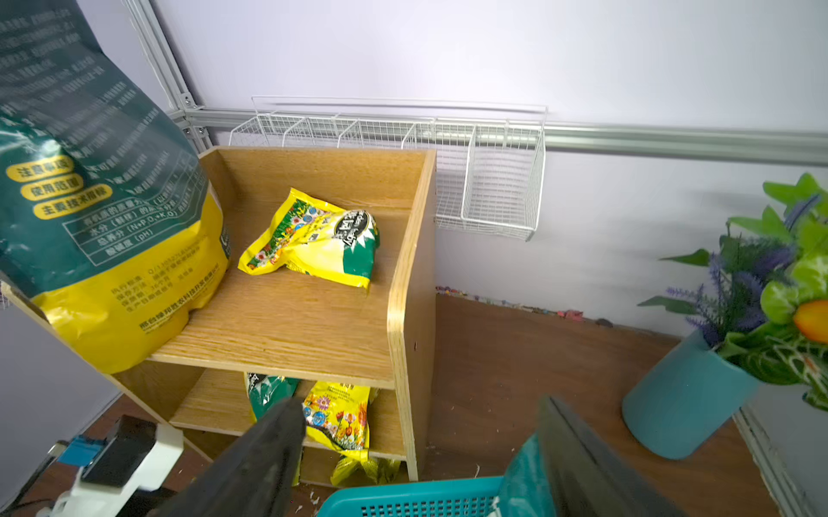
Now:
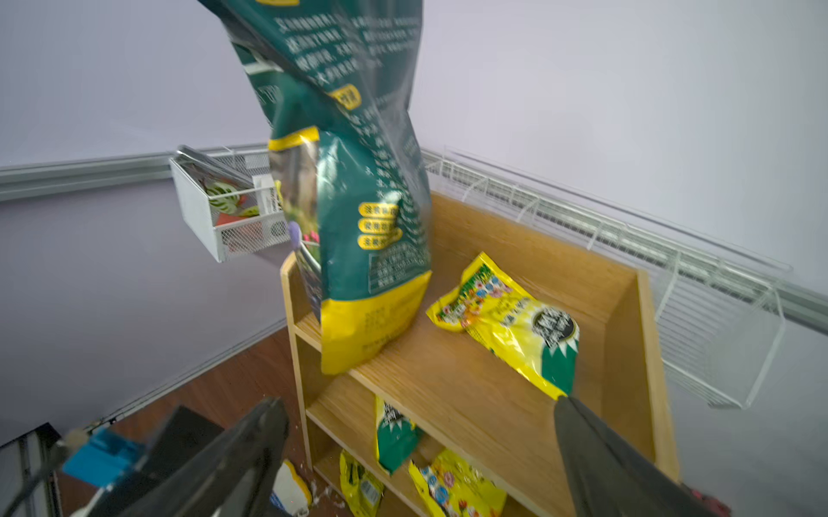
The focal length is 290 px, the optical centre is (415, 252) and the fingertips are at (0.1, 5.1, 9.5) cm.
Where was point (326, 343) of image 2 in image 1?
[75, 341]
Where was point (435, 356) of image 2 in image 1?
[254, 302]
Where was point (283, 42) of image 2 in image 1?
out of view
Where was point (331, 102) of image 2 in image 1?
out of view
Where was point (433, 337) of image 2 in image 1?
[252, 286]
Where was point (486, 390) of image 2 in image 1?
[306, 308]
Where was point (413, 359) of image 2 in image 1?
[228, 316]
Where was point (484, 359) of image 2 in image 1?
[306, 284]
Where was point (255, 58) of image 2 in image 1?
out of view
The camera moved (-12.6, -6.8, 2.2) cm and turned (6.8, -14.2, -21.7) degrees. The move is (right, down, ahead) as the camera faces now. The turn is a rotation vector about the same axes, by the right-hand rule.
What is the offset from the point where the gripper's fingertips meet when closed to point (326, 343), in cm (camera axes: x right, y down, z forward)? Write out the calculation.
Same point in image 1: (75, 341)
Lens distortion: small
With the camera's turn undone = (75, 341) rotated by (-6.8, 14.2, 21.7) degrees = (193, 260)
Shift in x = 193 - 326 = -133 px
Pixels from centre = 193 - 415 = -222 px
Depth = (focal length * move right - pixels from centre * move ahead) / shift = (290 * (-12.6) - (-222) * 2.2) / (-133) = (-3654 - (-488.4)) / (-133) = -3165.6 / (-133) = 23.8 cm
Right of the camera ≈ -7.3 cm
Down from the camera ≈ 7.0 cm
Offset = (right, down, depth) - fingertips = (-7.3, 7.0, 23.8) - (0.1, 5.1, 9.5) = (-7.4, 1.9, 14.3) cm
Between the fingers? no
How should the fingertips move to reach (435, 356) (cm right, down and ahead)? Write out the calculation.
Same point in image 1: (254, 302)
Lens distortion: small
With the camera's turn undone = (254, 302) rotated by (-6.8, 14.2, 21.7) degrees = (323, 285)
Shift in x = 323 - 435 = -112 px
Pixels from centre = 323 - 415 = -92 px
Depth = (focal length * move right - pixels from centre * move ahead) / shift = (290 * (-12.6) - (-92) * 2.2) / (-112) = (-3654 - (-202.4)) / (-112) = -3451.6 / (-112) = 30.8 cm
Right of the camera ≈ 2.2 cm
Down from the camera ≈ 10.2 cm
Offset = (right, down, depth) - fingertips = (2.2, 10.2, 30.8) - (0.1, 5.1, 9.5) = (2.1, 5.1, 21.3) cm
Between the fingers? no
